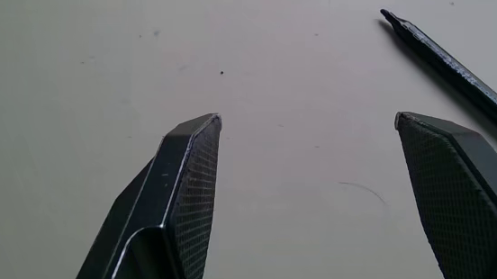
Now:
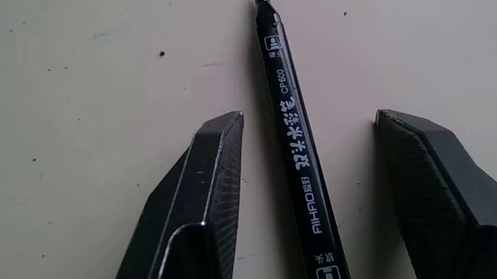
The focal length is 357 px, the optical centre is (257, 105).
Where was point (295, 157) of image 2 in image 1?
moved
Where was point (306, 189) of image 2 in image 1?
moved
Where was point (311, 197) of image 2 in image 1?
moved
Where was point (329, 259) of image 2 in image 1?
moved
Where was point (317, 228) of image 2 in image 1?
moved
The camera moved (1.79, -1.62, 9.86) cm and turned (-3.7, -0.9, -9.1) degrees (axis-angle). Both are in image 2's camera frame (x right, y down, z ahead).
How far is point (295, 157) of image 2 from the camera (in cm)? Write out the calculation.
In image 1: it moved, so can't triangulate
Depth ≈ 9.2 cm
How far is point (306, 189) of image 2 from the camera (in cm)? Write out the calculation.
In image 1: it moved, so can't triangulate
Depth ≈ 8.8 cm
